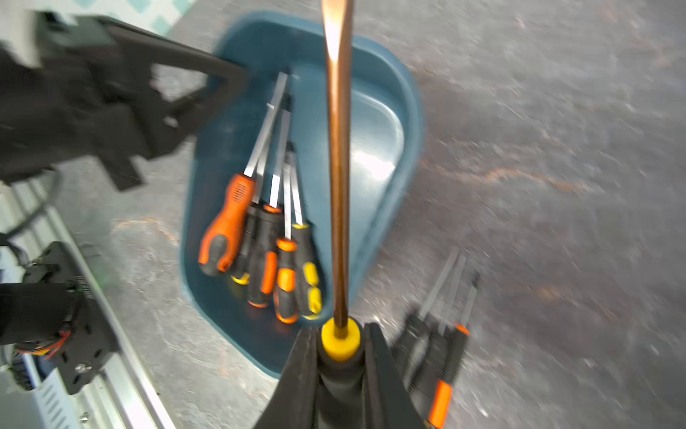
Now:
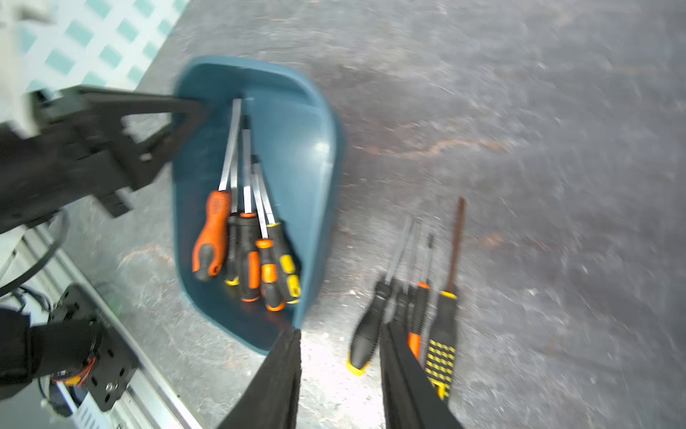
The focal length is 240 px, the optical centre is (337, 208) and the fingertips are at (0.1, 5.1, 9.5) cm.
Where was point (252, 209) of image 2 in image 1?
[278, 203]
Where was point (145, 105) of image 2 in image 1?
[180, 58]
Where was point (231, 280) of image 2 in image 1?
[239, 278]
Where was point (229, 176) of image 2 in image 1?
[257, 161]
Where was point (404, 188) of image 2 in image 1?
[452, 213]
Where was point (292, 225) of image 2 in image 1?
[320, 230]
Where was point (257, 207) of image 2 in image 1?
[284, 202]
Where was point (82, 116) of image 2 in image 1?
[103, 52]
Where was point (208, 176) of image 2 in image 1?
[233, 155]
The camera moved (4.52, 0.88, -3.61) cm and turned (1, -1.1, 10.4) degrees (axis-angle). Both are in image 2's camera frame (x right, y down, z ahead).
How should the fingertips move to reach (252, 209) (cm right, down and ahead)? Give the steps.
Same point in image 1: (278, 203)
Lens distortion: small
Without the rotation = (278, 203) rotated by (-1, 1.1, -10.4) degrees = (283, 217)
Disparity in x = 283 − 252 = 31 px
Pixels from centre = 283 − 337 = -54 px
Depth = (focal length × move right − pixels from centre × move ahead) ÷ disparity = (240 × 4.52 − (-54) × (-3.61)) ÷ 31 = (1084.8 − 194.94) ÷ 31 = 889.86 ÷ 31 = 28.7 cm
Right of the camera = (x − centre x) × depth ÷ focal length = (252 − 337) × 28.7 ÷ 240 = -10.2 cm
Down from the camera = (y − centre y) × depth ÷ focal length = (209 − 208) × 28.7 ÷ 240 = 0.1 cm
Offset = (right, down, depth) − fingertips = (-10.2, 0.1, 28.7) − (0.1, 5.1, 9.5) = (-10.3, -5.0, 19.2) cm
Would closing now pinch that exact spot? no
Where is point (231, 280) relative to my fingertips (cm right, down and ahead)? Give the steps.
Same point in image 1: (239, 278)
Lens distortion: small
Without the rotation = (239, 278) rotated by (-1, 1.1, -10.4) degrees = (258, 298)
Disparity in x = 258 − 231 = 27 px
Pixels from centre = 258 − 337 = -79 px
Depth = (focal length × move right − pixels from centre × move ahead) ÷ disparity = (240 × 4.52 − (-79) × (-3.61)) ÷ 27 = (1084.8 − 285.19) ÷ 27 = 799.61 ÷ 27 = 29.6 cm
Right of the camera ≈ -13.2 cm
Down from the camera ≈ 8.3 cm
Offset = (right, down, depth) − fingertips = (-13.2, 8.3, 29.6) − (0.1, 5.1, 9.5) = (-13.3, 3.2, 20.1) cm
Would closing now pinch that exact spot? no
